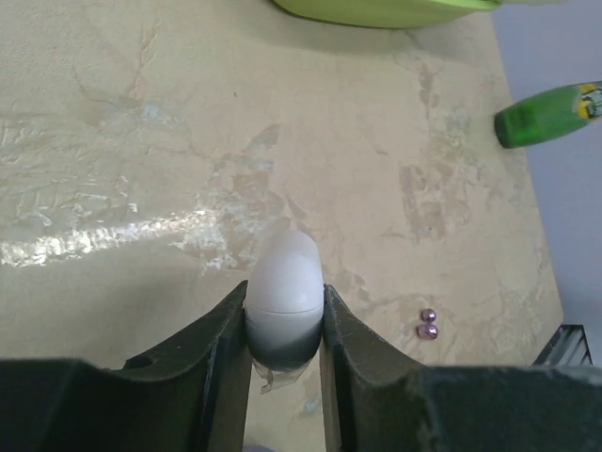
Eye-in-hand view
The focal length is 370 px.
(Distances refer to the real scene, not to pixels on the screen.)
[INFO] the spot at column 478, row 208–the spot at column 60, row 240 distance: 45cm
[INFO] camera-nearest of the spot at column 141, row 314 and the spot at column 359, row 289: the spot at column 141, row 314
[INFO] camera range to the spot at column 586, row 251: 62cm
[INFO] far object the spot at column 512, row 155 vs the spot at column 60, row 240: the spot at column 512, row 155
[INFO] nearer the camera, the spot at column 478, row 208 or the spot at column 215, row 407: the spot at column 215, row 407
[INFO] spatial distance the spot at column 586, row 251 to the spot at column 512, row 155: 22cm
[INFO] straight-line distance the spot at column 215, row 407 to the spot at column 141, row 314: 14cm
